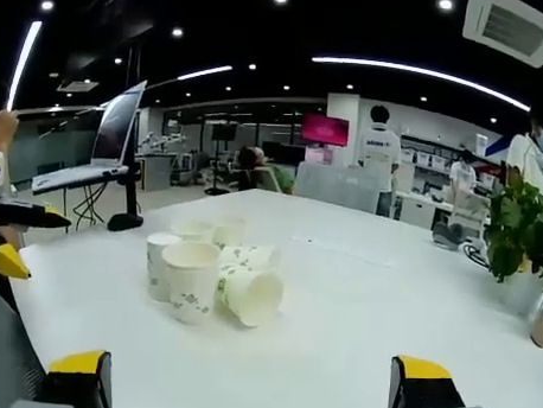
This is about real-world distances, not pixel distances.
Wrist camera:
Please determine how far apart pixel <196, 102> and pixel <132, 314> are. No need to be exact.
230 inches

i need the depth for pixel <132, 314>
No need to be exact.
11 inches

Quick check: how far is pixel <345, 284> from pixel <349, 241>? No need to be exact.
11 inches

distance camera pixel <349, 241>
No need to be exact.
27 inches

What's the range from the camera to pixel <345, 284>? No need to be exact.
17 inches

Measure pixel <204, 164> to pixel <196, 187>, straight line. No need to be exact.
22 inches

With pixel <366, 337> as zero, what's the depth of pixel <196, 187>? No need to be exact.
195 inches

So how far away from us is pixel <196, 102> in this picture? No need to be exact.
209 inches

